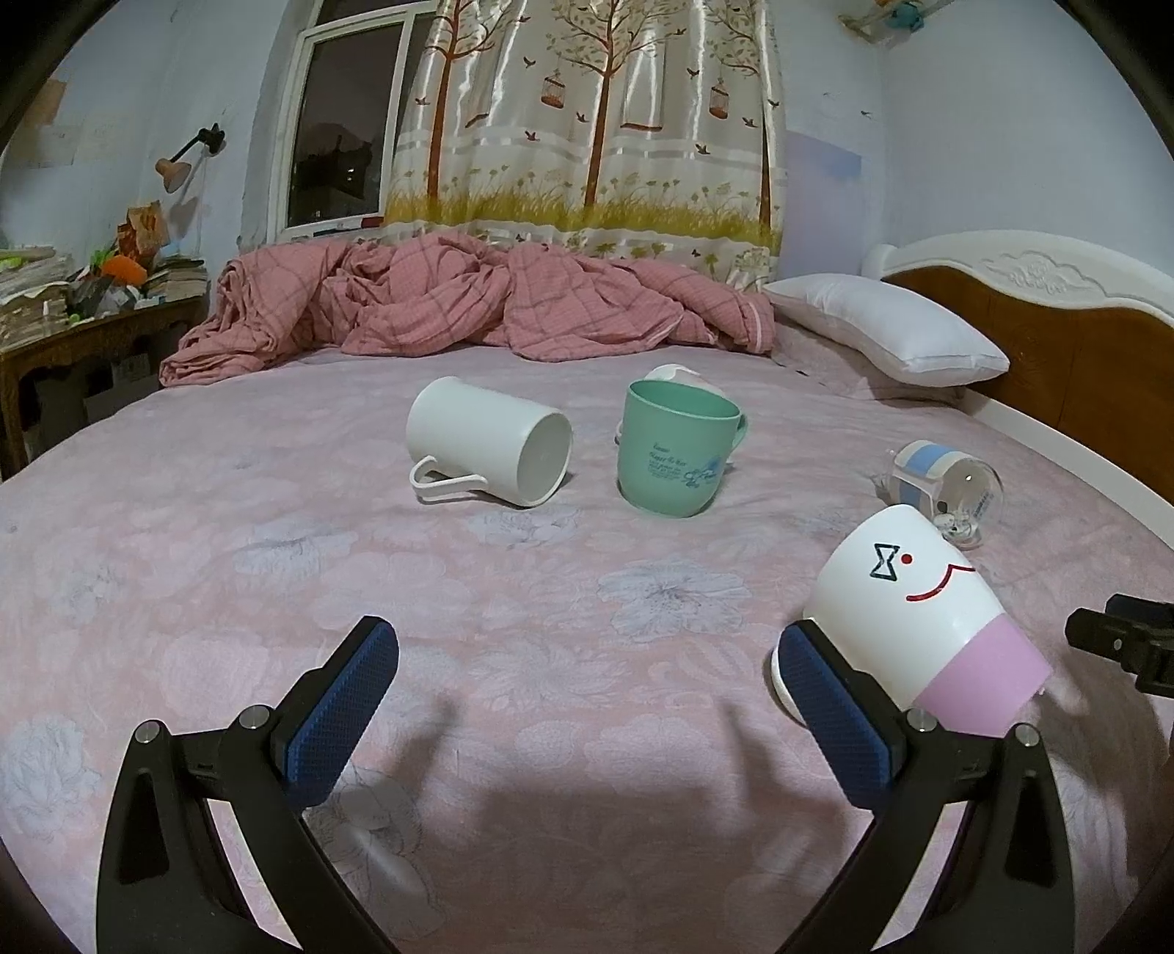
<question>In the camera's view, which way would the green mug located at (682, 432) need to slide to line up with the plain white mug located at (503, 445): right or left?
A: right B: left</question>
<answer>B</answer>
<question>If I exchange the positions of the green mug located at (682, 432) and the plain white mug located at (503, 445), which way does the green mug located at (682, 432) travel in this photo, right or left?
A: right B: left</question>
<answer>B</answer>
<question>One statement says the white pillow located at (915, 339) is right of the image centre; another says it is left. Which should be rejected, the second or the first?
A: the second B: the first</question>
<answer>A</answer>
